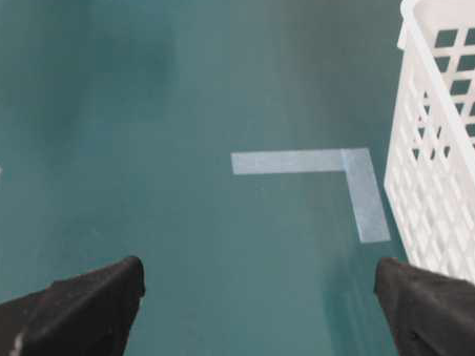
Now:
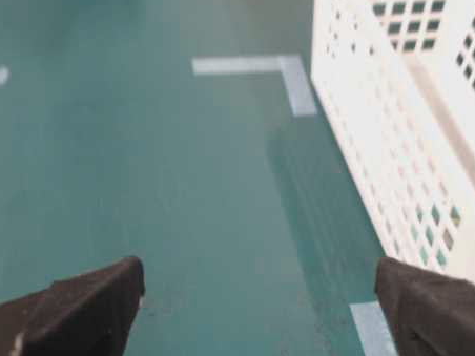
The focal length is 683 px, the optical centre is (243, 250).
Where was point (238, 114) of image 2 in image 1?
[287, 241]
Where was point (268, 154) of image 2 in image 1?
[325, 306]
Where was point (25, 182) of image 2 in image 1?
hidden
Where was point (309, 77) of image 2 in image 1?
[381, 183]
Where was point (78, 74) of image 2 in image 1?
[88, 174]
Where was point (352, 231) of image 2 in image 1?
out of view
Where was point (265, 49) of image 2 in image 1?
[325, 137]
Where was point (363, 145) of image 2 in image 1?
hidden
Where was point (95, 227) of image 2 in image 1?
out of view
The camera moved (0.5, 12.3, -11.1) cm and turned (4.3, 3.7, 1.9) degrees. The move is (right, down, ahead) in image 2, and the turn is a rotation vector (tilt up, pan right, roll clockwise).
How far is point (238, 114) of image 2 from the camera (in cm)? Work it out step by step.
In image 1: (287, 241)
Lens distortion: small
With the camera's turn undone = (287, 241) rotated by (-4.3, -3.7, -1.9) degrees = (243, 292)
Disparity in y = 292 − 114 = 178 px
Pixels from centre = 292 − 250 = 42 px
Depth = (focal length × move down − pixels from centre × move ahead) / disparity = (683 × 12.3 − 42 × (-11.1)) / 178 = (8400.9 − (-466.2)) / 178 = 8867.1 / 178 = 49.8 cm
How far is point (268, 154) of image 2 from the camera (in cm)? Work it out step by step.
In image 1: (325, 306)
Lens distortion: small
With the camera's turn undone = (325, 306) rotated by (-4.3, -3.7, -1.9) degrees = (284, 356)
Disparity in y = 356 − 154 = 202 px
Pixels from centre = 356 − 250 = 106 px
Depth = (focal length × move down − pixels from centre × move ahead) / disparity = (683 × 12.3 − 106 × (-11.1)) / 202 = (8400.9 − (-1176.6)) / 202 = 9577.5 / 202 = 47.4 cm
